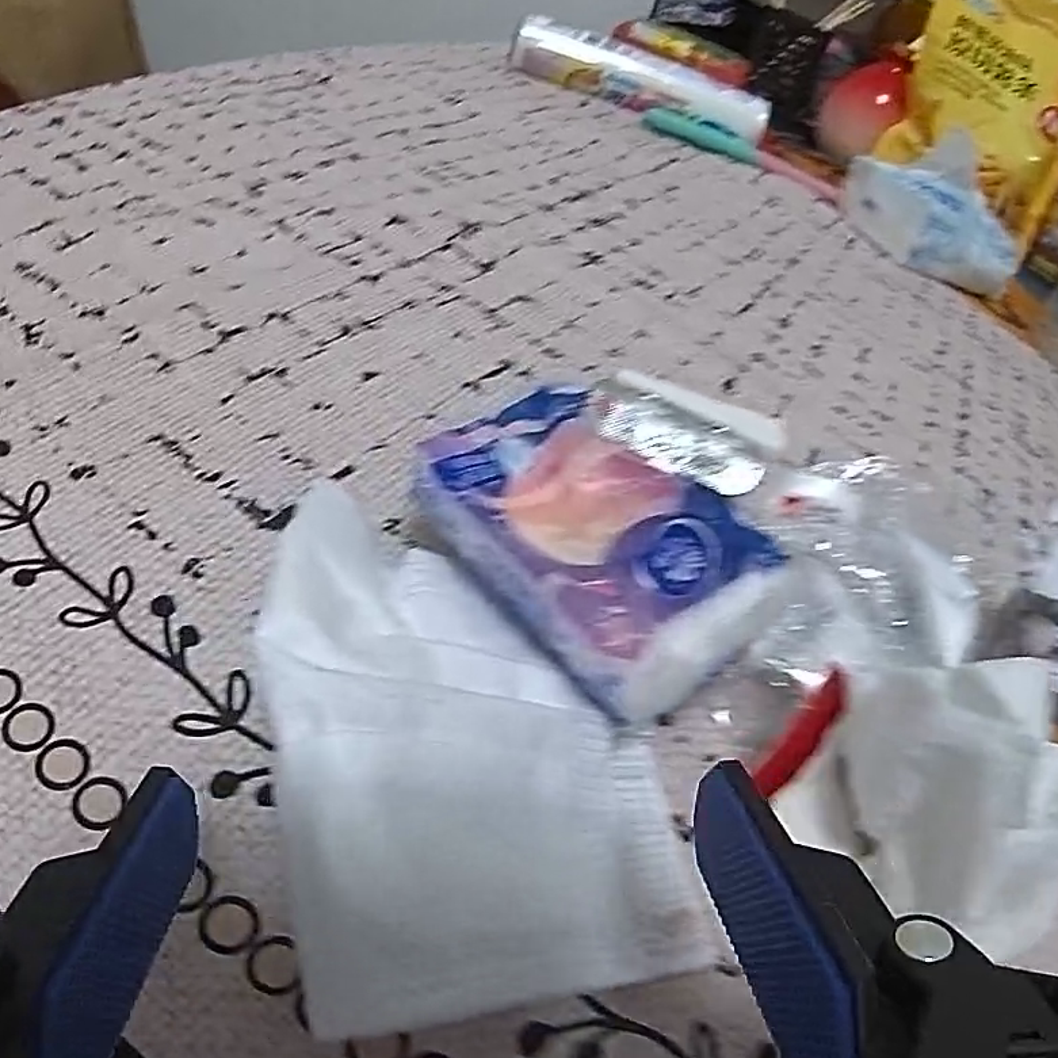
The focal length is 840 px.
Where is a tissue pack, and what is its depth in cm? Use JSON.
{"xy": [633, 570], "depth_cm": 16.1}
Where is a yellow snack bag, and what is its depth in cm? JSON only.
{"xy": [1009, 64], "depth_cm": 51.5}
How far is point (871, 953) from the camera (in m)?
0.070
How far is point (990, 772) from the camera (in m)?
0.113
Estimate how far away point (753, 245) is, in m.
0.420
